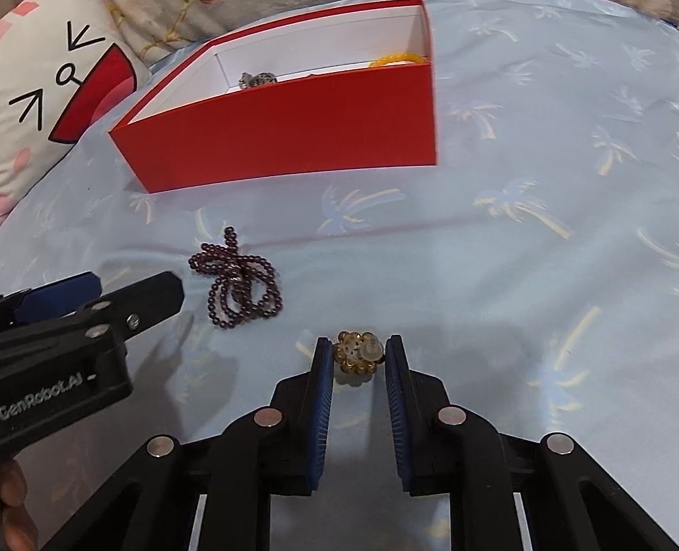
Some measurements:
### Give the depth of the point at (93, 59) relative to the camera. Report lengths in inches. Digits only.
15.4

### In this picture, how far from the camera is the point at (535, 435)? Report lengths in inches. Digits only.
4.1

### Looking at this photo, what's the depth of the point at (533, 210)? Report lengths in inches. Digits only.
6.4

